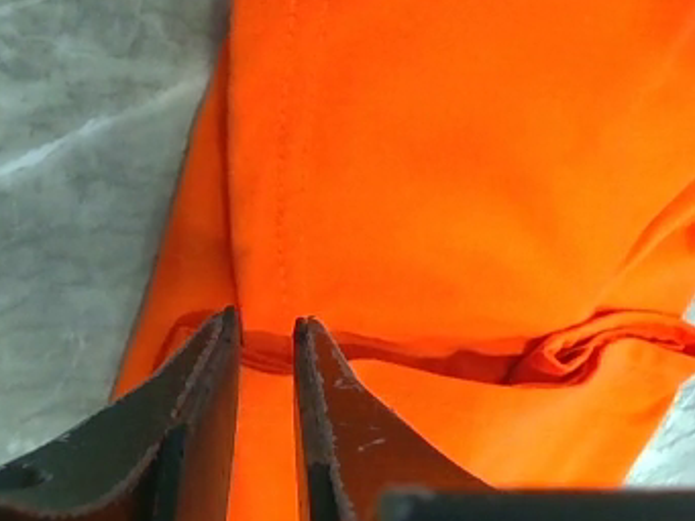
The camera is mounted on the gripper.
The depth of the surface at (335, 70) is 0.17 meters.
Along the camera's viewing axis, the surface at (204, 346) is 0.12 meters out.
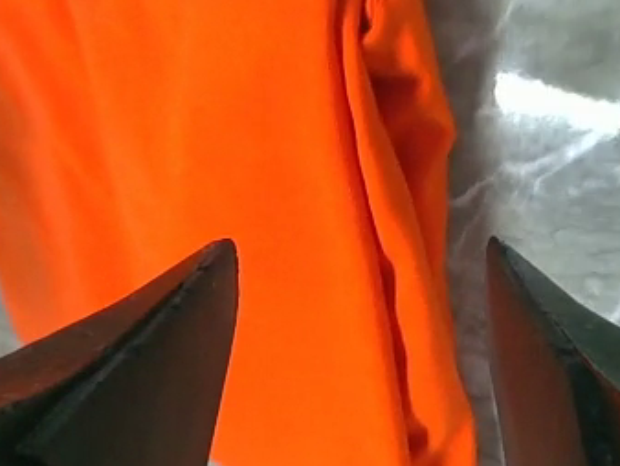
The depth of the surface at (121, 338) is 0.10 meters.
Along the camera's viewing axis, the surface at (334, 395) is 0.23 meters out.
